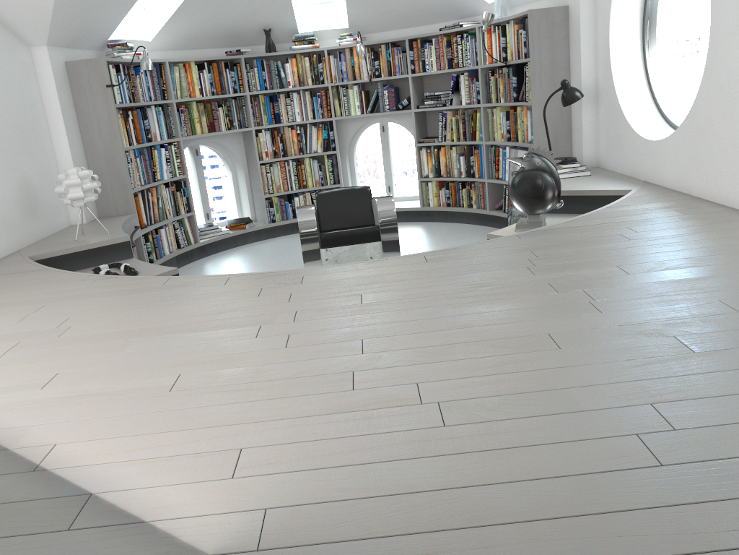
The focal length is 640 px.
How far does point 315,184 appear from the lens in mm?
7569

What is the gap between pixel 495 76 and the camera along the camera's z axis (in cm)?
633

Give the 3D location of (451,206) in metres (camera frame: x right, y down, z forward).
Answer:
(0.93, -0.59, 7.25)

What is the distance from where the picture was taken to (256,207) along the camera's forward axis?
7566mm

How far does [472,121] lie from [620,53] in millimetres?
1975

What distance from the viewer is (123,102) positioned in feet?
19.1

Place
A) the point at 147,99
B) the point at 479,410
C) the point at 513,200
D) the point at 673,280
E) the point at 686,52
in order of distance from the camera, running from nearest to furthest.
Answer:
1. the point at 479,410
2. the point at 673,280
3. the point at 513,200
4. the point at 147,99
5. the point at 686,52

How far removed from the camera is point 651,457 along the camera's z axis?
1.42m

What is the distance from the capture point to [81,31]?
5.45 meters

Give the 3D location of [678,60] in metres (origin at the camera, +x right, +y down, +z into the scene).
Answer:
(8.94, -5.71, 18.49)

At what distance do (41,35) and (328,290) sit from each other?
3727mm

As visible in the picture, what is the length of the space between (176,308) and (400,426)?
1.55 meters

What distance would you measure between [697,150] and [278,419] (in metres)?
3.27

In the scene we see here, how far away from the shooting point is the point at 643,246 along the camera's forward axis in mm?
3030

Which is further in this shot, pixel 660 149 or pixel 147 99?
pixel 147 99

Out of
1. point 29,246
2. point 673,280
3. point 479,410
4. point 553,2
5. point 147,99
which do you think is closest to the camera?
point 479,410

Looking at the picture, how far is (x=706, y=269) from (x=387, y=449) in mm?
1736

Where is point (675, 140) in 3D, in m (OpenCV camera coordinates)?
(1.98, -0.76, 4.14)

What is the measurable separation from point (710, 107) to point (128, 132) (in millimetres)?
4737

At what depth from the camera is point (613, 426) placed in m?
1.55

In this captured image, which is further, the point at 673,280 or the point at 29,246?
the point at 29,246

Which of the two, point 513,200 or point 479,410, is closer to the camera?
point 479,410

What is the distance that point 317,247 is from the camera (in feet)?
17.4
